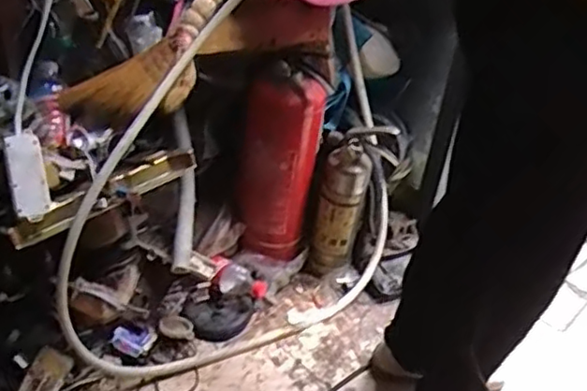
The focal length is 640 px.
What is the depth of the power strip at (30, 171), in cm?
98.3
